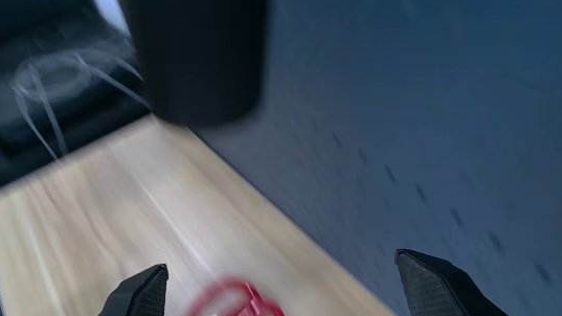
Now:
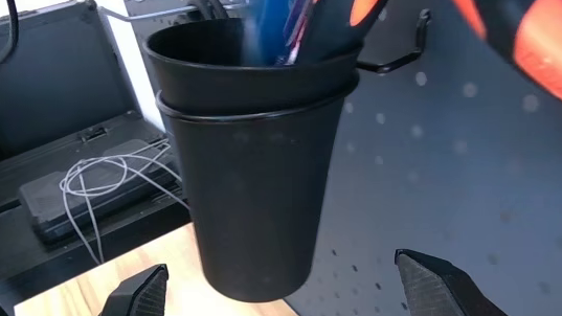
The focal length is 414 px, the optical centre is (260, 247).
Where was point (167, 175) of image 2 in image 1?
[131, 74]
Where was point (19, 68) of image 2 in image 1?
out of view
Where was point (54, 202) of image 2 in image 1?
[9, 105]
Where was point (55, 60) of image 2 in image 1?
out of view
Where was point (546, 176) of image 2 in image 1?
out of view
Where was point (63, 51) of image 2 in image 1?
out of view
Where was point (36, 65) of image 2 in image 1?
out of view
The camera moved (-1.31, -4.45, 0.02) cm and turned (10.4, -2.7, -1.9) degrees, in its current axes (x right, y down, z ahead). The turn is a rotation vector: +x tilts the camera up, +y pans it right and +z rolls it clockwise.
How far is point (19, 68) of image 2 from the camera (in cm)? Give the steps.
Match in image 1: out of view, so can't triangulate
Depth by eye ≈ 106.8 cm
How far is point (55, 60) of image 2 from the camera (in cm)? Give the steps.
Match in image 1: out of view, so can't triangulate
Depth by eye ≈ 109.8 cm
